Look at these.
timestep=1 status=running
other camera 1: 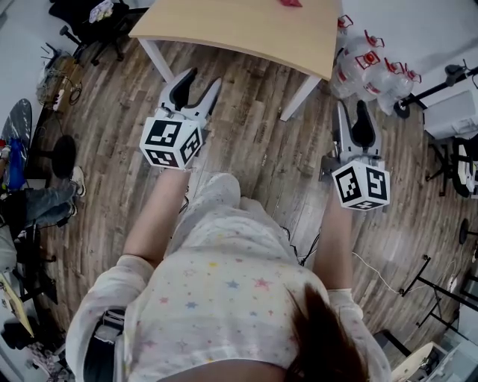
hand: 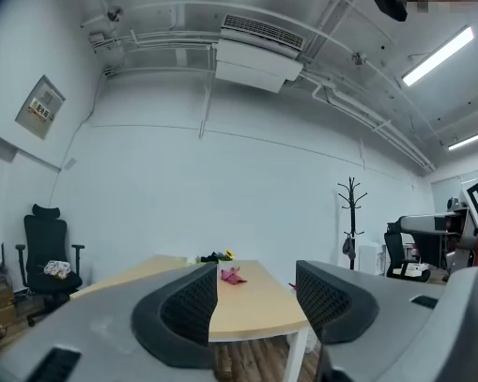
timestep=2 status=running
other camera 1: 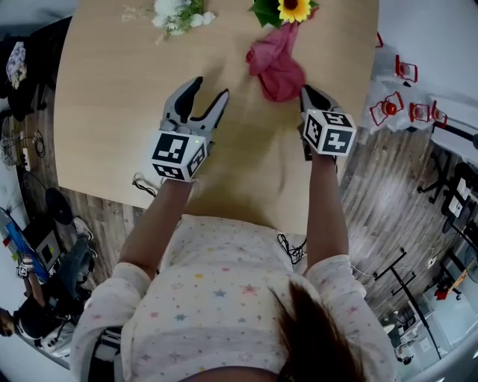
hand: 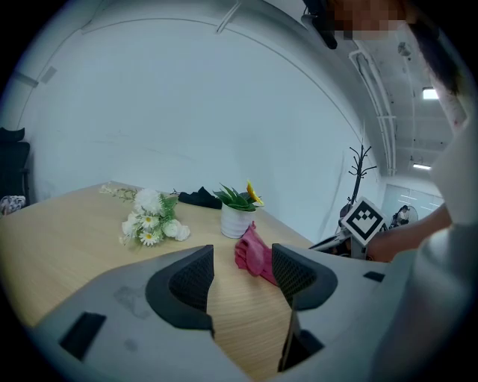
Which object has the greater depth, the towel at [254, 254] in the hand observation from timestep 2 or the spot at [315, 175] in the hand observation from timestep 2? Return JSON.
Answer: {"answer": "spot at [315, 175] in the hand observation from timestep 2"}
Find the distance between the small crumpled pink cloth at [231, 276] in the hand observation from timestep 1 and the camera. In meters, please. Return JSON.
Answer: {"answer_m": 0.82}
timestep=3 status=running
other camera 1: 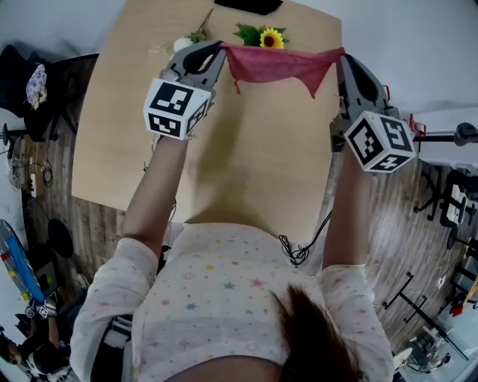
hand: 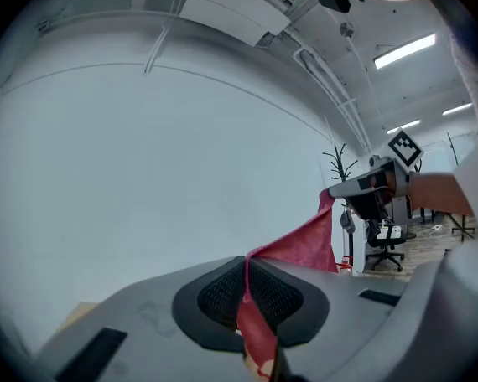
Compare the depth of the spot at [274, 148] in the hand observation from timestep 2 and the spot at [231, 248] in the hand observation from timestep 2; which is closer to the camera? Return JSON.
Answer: {"answer": "spot at [231, 248] in the hand observation from timestep 2"}
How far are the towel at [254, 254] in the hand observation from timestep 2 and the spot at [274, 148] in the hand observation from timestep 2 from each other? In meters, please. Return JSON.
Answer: {"answer_m": 0.74}
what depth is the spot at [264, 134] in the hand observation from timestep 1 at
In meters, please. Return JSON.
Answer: {"answer_m": 1.69}
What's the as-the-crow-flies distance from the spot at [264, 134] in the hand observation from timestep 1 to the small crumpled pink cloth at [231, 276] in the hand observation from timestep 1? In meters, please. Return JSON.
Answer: {"answer_m": 1.57}
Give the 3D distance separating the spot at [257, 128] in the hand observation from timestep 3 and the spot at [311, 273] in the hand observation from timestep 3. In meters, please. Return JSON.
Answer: {"answer_m": 1.02}
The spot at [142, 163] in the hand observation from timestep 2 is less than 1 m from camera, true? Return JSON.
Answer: {"answer": true}
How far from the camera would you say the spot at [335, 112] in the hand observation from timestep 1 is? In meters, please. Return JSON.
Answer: {"answer_m": 2.02}
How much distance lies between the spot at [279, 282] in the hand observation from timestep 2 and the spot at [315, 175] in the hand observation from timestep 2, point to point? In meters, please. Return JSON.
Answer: {"answer_m": 1.16}
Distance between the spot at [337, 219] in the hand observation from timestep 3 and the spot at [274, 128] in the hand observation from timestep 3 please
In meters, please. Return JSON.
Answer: {"answer_m": 1.29}
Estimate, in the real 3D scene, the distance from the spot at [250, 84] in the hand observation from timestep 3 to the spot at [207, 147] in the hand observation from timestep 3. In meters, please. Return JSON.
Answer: {"answer_m": 0.90}
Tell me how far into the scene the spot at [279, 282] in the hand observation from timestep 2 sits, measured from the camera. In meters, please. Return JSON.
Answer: {"answer_m": 0.07}
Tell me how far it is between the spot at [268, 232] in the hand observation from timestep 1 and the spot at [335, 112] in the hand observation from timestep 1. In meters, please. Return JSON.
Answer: {"answer_m": 2.41}
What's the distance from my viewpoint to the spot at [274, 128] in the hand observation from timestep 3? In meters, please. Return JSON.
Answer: {"answer_m": 1.04}
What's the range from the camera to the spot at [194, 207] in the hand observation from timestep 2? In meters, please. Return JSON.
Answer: {"answer_m": 0.49}
